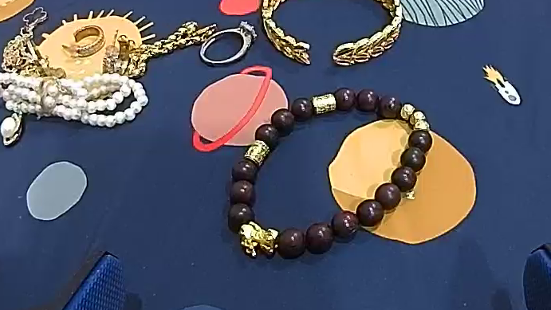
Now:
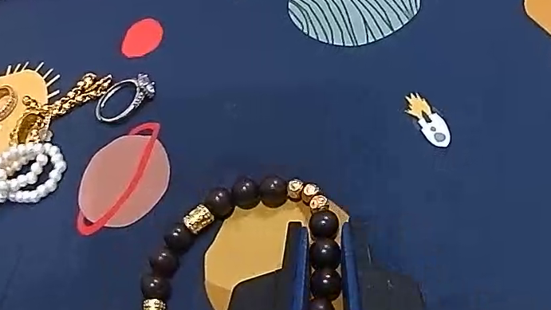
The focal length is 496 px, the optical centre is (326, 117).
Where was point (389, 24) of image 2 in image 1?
[462, 14]
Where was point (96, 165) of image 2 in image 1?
[207, 97]
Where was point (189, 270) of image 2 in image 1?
[317, 179]
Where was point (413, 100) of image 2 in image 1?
[489, 70]
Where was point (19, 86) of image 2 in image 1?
[109, 28]
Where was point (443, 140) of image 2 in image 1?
[515, 100]
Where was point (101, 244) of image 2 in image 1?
[223, 158]
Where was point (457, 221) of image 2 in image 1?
[532, 151]
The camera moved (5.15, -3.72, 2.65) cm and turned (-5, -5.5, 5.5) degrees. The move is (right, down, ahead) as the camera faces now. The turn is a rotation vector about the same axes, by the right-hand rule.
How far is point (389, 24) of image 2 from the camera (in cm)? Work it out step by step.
Match in image 1: (462, 14)
Lens distortion: too large to triangulate
Depth ~ 17.2 cm
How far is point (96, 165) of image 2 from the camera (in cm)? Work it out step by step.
Match in image 1: (207, 97)
Lens distortion: too large to triangulate
Depth ~ 15.7 cm
